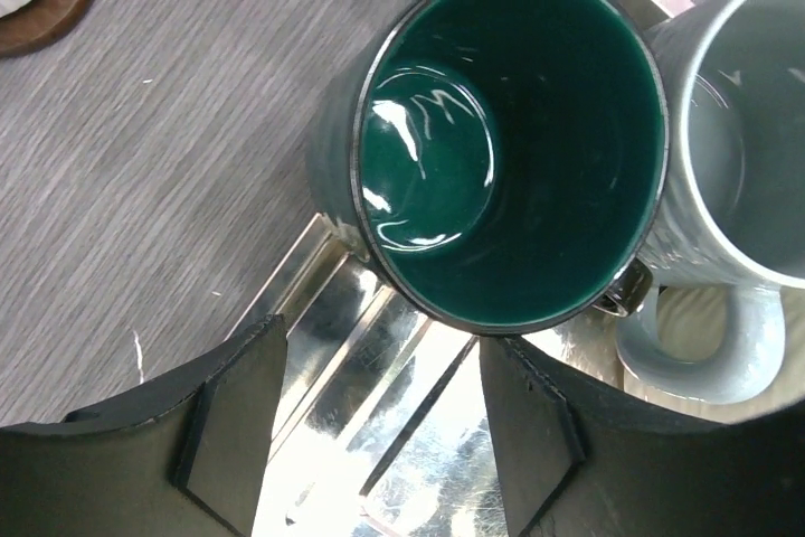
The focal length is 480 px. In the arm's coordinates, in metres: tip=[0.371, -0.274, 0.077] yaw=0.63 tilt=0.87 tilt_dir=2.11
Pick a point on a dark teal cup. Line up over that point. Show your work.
Dark teal cup: at (485, 148)
Going straight down, the gripper lands at: (368, 312)
Error right in the image ≈ 0.045 m
Error up in the image ≈ 0.066 m
Image right, in the arm's axes = (cos(yaw), sin(yaw)) = (cos(0.63), sin(0.63)) = (0.808, 0.589)
Image up, in the arm's axes = (-sin(yaw), cos(yaw)) = (-0.589, 0.808)
Move = error right · image right + error up · image up = 0.045 · (0.808, 0.589) + 0.066 · (-0.589, 0.808) = (-0.003, 0.080) m
Target = tip + move = (0.371, -0.274) + (-0.003, 0.080) = (0.368, -0.194) m
Distance to move = √((-0.003)² + 0.080²) = 0.080 m
Lined up to begin with (within 0.02 m)? 0.080 ≥ 0.02, so no
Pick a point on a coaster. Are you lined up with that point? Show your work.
Coaster: at (11, 36)
Going straight down, the gripper lands at: (368, 312)
Error right in the image ≈ -0.134 m
Error up in the image ≈ 0.105 m
Image right, in the arm's axes = (cos(yaw), sin(yaw)) = (cos(0.63), sin(0.63)) = (0.808, 0.589)
Image up, in the arm's axes = (-sin(yaw), cos(yaw)) = (-0.589, 0.808)
Move = error right · image right + error up · image up = -0.134 · (0.808, 0.589) + 0.105 · (-0.589, 0.808) = (-0.170, 0.006) m
Target = tip + move = (0.371, -0.274) + (-0.170, 0.006) = (0.201, -0.268) m
Distance to move = √((-0.170)² + 0.006²) = 0.170 m
Lined up (within 0.02 m)? 0.170 ≥ 0.02, so no
